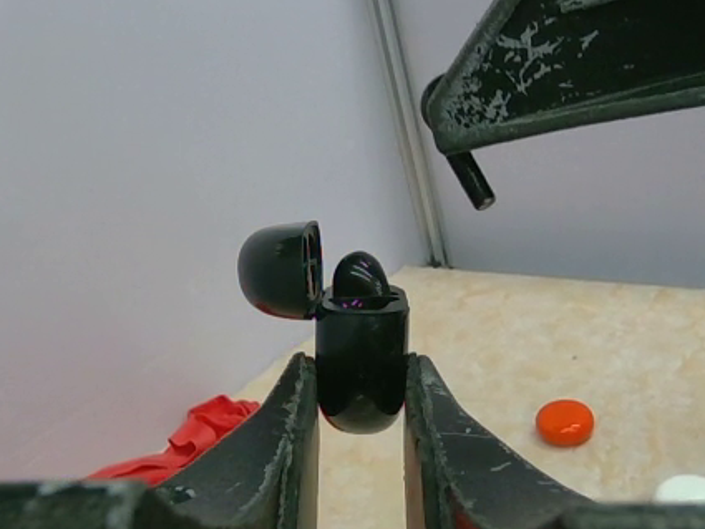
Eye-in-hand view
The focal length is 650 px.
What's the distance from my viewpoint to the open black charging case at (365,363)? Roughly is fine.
0.13 m
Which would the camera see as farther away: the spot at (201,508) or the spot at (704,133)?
the spot at (704,133)
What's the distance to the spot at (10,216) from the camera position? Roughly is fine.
0.58 m
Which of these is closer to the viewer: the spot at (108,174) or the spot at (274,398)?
the spot at (274,398)
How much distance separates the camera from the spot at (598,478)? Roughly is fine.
0.50 m
